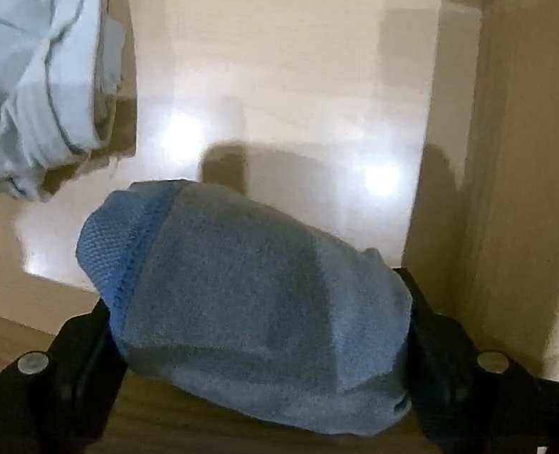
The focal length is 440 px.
Prompt: How much distance separates the camera from the point at (542,260) in cm?
Response: Around 10.2 centimetres.

Prompt: Check whether the distance from the camera to the point at (350,330) is below 5 centimetres.
Response: No.

Prompt: Does the blue underwear at (265,320) or the point at (265,125) sit farther from the camera?
Response: The point at (265,125).

Prompt: distance from camera to the point at (332,185) in cm?
Response: 15.6 centimetres, roughly.

Prompt: Camera-to-point at (57,221) range in cm?
Response: Roughly 15.2 centimetres.

Prompt: Estimate how far from the lens the point at (438,20) is. (Unit: cm)
Response: Somewhere near 15.1 centimetres.

Prompt: please estimate depth for the point at (246,168)
(Unit: cm)
Response: The depth is 15.3 centimetres.

